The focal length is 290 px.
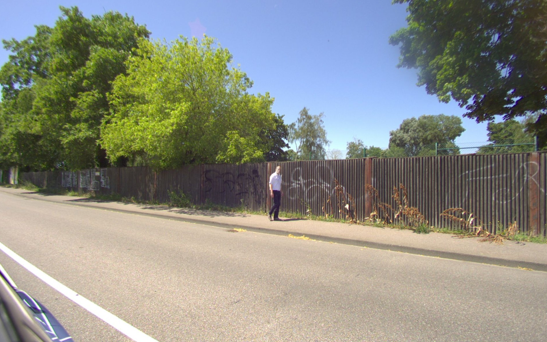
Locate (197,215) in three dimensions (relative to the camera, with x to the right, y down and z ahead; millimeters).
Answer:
(-3050, 1729, 11471)

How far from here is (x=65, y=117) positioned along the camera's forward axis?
20.1m

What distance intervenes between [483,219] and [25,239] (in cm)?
1162

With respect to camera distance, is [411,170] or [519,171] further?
[411,170]

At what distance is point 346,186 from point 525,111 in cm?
1030

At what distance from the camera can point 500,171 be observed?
7.39 metres

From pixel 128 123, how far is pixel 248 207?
741 cm

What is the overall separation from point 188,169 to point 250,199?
4197mm

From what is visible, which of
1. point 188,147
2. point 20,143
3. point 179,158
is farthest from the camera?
point 20,143

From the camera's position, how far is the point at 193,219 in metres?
10.4

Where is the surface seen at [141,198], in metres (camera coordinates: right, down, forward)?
(-7.87, 1.56, 17.01)

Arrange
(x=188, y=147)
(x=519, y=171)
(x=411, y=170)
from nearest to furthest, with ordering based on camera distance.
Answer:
(x=519, y=171), (x=411, y=170), (x=188, y=147)

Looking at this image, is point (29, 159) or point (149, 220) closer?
point (149, 220)

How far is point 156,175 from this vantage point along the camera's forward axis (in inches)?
636

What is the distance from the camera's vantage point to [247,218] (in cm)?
1067

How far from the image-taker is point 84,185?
851 inches

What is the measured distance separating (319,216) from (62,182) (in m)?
25.4

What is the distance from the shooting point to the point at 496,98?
43.1 feet

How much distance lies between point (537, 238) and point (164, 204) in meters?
14.4

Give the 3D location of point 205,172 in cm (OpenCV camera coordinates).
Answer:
(-324, 8, 1370)

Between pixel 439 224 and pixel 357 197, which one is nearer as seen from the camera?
pixel 439 224

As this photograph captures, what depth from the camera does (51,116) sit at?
1919 cm

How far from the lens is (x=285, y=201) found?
36.2ft
